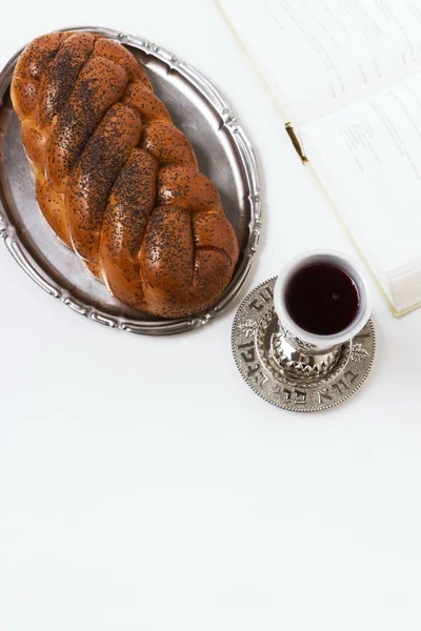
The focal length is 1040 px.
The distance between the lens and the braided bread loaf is 0.885 m.
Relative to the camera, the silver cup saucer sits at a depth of 0.952 m.
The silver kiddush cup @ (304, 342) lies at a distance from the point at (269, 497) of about 0.166 m.
